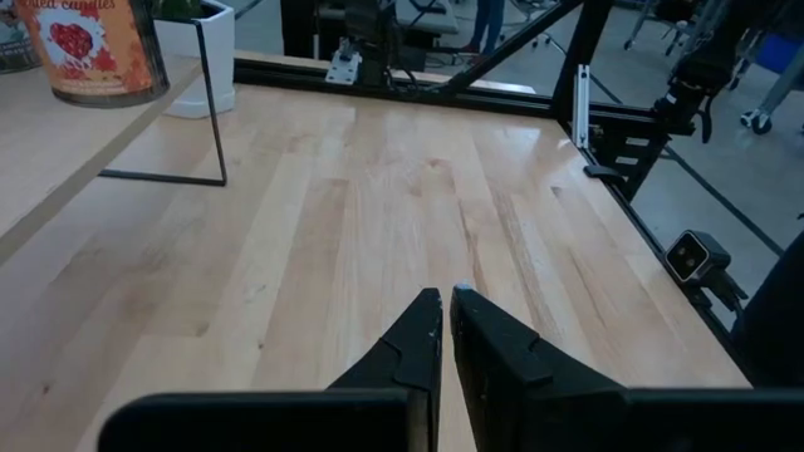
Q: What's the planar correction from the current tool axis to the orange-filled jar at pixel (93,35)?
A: left by 21.1 centimeters, up by 8.5 centimeters
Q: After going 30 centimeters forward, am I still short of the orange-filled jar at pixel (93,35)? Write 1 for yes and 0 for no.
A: 0
